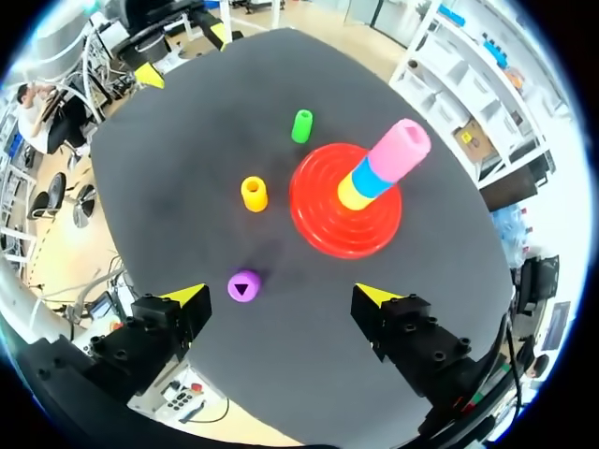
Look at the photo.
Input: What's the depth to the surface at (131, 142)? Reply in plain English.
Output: From the lens, the surface at (131, 142) is about 28.3 centimetres away.
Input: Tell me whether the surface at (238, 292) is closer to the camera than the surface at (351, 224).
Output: yes
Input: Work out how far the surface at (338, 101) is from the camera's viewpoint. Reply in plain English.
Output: The depth of the surface at (338, 101) is 33.0 centimetres.
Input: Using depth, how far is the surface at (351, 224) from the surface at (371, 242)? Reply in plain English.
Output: A string stretched from the surface at (351, 224) to the surface at (371, 242) would measure 3.7 centimetres.
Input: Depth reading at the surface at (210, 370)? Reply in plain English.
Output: Relative to the camera, the surface at (210, 370) sits at a depth of 21.0 centimetres.
